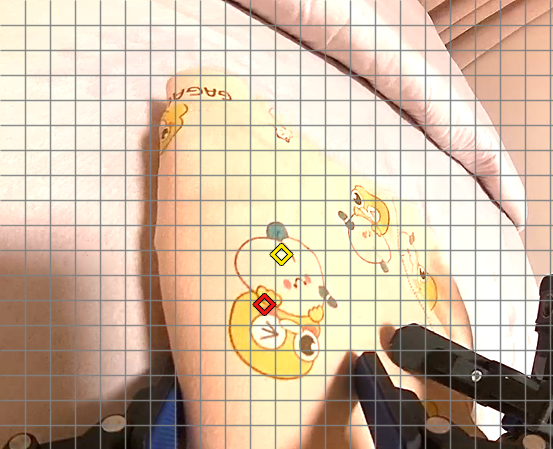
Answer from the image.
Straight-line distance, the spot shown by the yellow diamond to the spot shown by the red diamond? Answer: 1.9 cm
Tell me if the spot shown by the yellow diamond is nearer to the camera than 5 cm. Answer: No
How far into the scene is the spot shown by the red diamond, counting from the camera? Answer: 9.7 cm
